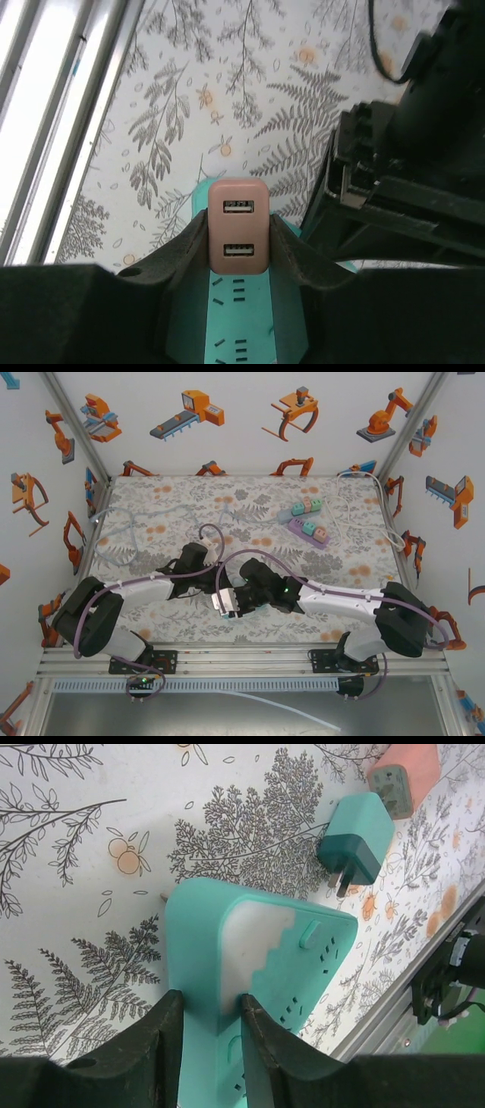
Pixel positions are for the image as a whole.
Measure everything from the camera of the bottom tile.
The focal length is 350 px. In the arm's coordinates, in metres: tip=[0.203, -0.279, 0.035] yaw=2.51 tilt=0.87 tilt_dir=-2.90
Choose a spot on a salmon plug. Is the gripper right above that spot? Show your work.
Salmon plug: pixel (402, 775)
Going straight down, the gripper lands at: (209, 998)
Offset right in the image ~ 0.166 m
Offset up in the image ~ 0.114 m
Image right, in the arm's axes = (cos(yaw), sin(yaw)) = (cos(2.51), sin(2.51)) = (-0.807, 0.590)
Image up, in the arm's axes = (-sin(yaw), cos(yaw)) = (-0.590, -0.807)
Move = offset right * image right + offset up * image up = 0.166 * (-0.807, 0.590) + 0.114 * (-0.590, -0.807) = (-0.201, 0.006) m
Goal = tip + move = (0.203, -0.279) + (-0.201, 0.006) = (0.002, -0.273) m
Length of the move = sqrt((-0.201)**2 + 0.006**2) = 0.201 m
Lined up (within 0.02 m)? 0.201 >= 0.02, so no
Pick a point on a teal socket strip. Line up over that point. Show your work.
Teal socket strip: pixel (263, 964)
Going straight down, the gripper lands at: (209, 998)
Offset right in the image ~ 0.022 m
Offset up in the image ~ 0.015 m
Image right, in the arm's axes = (cos(yaw), sin(yaw)) = (cos(2.51), sin(2.51)) = (-0.807, 0.590)
Image up, in the arm's axes = (-sin(yaw), cos(yaw)) = (-0.590, -0.807)
Move = offset right * image right + offset up * image up = 0.022 * (-0.807, 0.590) + 0.015 * (-0.590, -0.807) = (-0.027, 0.001) m
Goal = tip + move = (0.203, -0.279) + (-0.027, 0.001) = (0.176, -0.278) m
Length of the move = sqrt((-0.027)**2 + 0.001**2) = 0.027 m
Lined up before moving (within 0.02 m)? 0.027 >= 0.02, so no
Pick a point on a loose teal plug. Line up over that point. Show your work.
Loose teal plug: pixel (355, 836)
Going straight down, the gripper lands at: (209, 998)
Offset right in the image ~ 0.116 m
Offset up in the image ~ 0.074 m
Image right, in the arm's axes = (cos(yaw), sin(yaw)) = (cos(2.51), sin(2.51)) = (-0.807, 0.590)
Image up, in the arm's axes = (-sin(yaw), cos(yaw)) = (-0.590, -0.807)
Move = offset right * image right + offset up * image up = 0.116 * (-0.807, 0.590) + 0.074 * (-0.590, -0.807) = (-0.137, 0.009) m
Goal = tip + move = (0.203, -0.279) + (-0.137, 0.009) = (0.066, -0.270) m
Length of the move = sqrt((-0.137)**2 + 0.009**2) = 0.137 m
Lined up before moving (within 0.02 m)? 0.137 >= 0.02, so no
